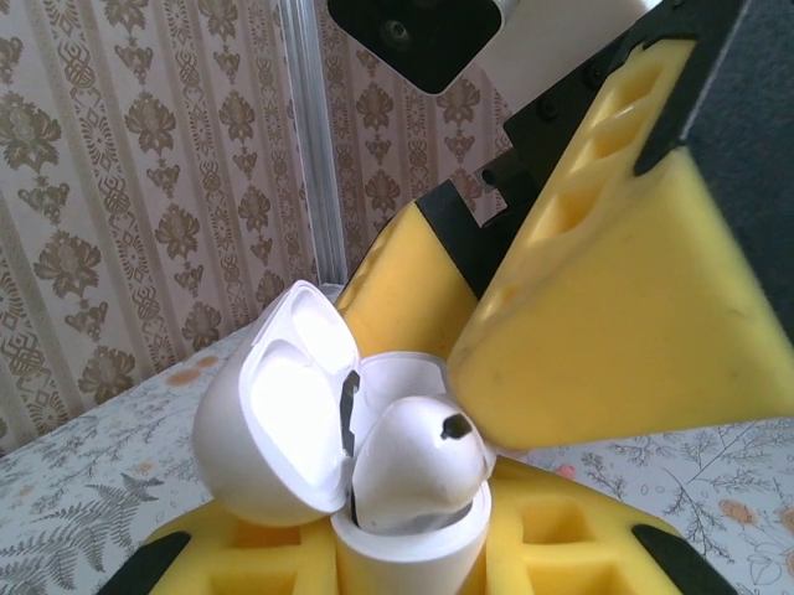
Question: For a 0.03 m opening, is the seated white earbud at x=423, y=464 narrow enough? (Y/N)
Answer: Y

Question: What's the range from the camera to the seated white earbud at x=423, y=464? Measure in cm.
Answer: 5.3 cm

